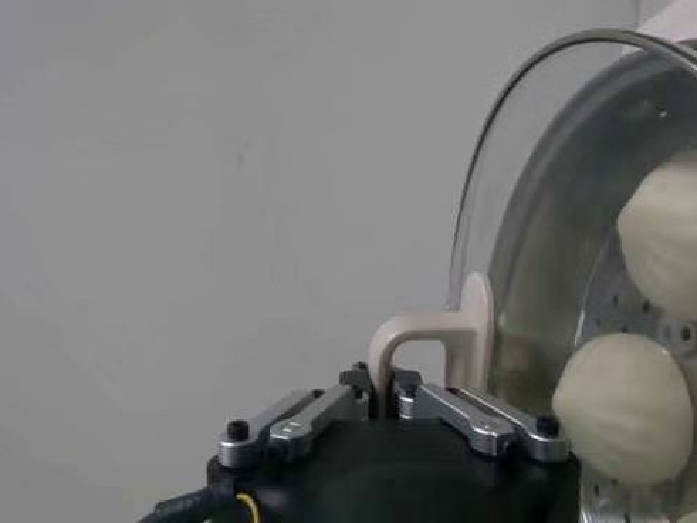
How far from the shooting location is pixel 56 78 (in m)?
0.534

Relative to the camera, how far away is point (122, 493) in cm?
55.2

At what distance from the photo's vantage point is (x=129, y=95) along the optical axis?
538mm

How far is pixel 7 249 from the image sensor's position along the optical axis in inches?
21.18

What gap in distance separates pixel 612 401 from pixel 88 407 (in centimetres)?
55.1

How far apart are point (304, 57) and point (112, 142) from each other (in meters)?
0.242

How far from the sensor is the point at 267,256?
549mm

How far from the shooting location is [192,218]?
1.789 feet

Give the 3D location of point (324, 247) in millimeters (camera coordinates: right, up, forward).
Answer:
(-28, 16, 549)

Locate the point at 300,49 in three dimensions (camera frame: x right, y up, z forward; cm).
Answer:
(-5.6, 24.5, 54.1)

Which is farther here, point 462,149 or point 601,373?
point 462,149

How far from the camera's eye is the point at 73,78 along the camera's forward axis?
21.06 inches

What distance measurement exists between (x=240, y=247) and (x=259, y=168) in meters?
0.095

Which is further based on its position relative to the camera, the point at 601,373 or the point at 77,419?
the point at 77,419

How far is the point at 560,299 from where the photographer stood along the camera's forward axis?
305mm

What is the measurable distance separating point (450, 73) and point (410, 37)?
0.062 meters

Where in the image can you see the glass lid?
(562,184)
